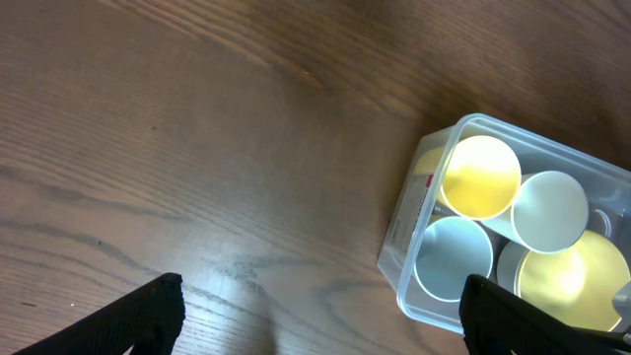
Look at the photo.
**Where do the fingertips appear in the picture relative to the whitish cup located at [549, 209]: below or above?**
below

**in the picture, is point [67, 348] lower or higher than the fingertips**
lower

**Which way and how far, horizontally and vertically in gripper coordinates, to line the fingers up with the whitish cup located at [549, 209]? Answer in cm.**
21.6 centimeters right; 8.5 centimeters down

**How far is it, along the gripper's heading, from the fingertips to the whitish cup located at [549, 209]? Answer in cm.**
~18.3 centimeters

